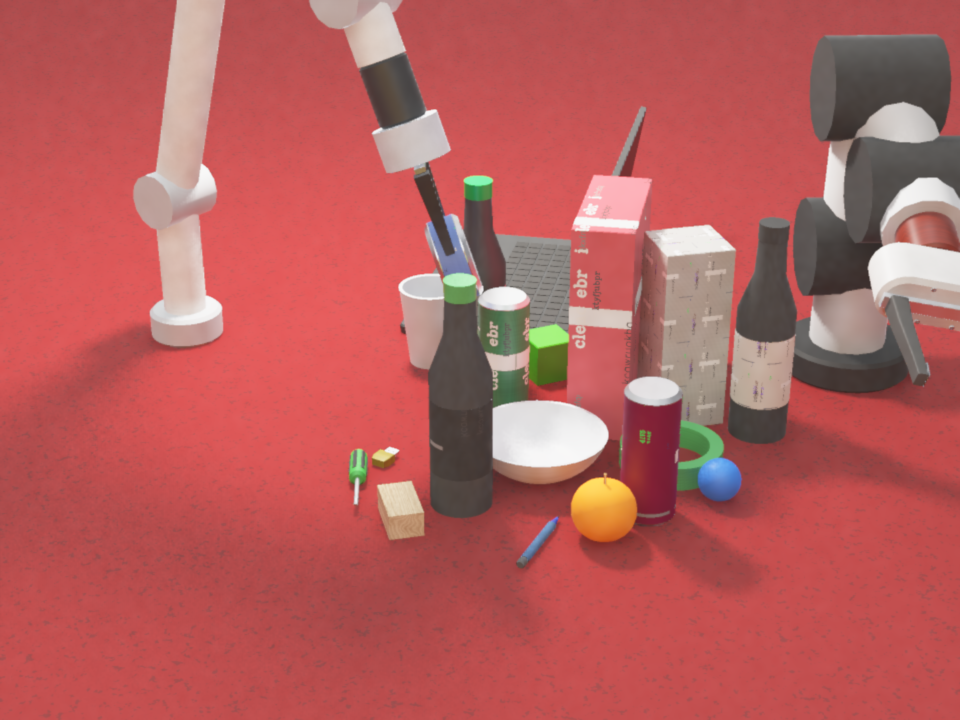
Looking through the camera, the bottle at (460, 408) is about 1.42 m away.
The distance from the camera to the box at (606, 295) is 1.53 m.
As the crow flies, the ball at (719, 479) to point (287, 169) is 1.12 m.
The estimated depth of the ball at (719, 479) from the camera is 1.47 m.
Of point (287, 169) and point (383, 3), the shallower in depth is point (383, 3).
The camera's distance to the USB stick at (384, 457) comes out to 1.55 m.
